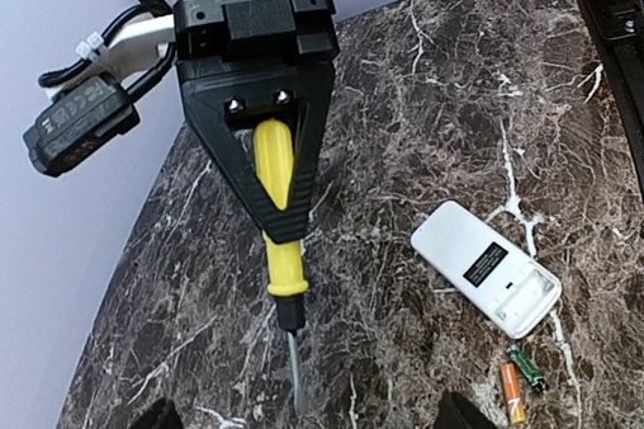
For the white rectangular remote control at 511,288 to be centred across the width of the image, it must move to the left.
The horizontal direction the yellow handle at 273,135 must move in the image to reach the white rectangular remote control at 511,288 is right.
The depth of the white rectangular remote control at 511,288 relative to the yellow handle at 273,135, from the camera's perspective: farther.
